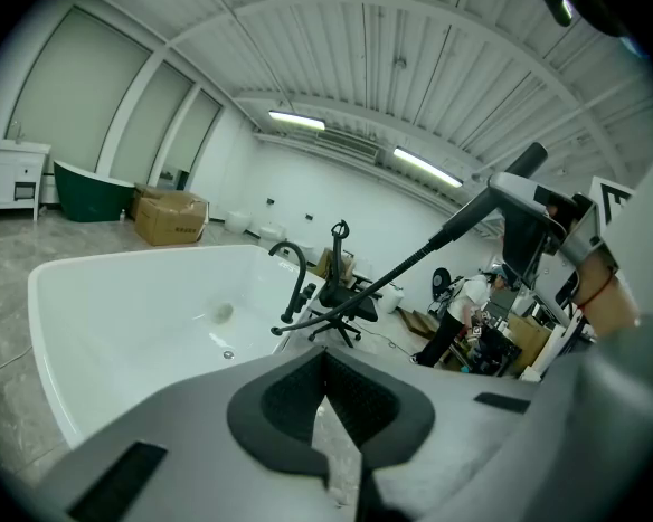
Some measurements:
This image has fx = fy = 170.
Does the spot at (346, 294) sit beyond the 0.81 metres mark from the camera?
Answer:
Yes
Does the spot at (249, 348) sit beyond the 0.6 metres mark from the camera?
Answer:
Yes
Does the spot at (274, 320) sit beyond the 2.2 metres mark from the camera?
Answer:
No
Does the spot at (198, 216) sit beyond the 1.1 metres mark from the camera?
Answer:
Yes
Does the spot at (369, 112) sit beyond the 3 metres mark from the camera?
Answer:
No
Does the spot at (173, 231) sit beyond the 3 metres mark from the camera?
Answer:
No
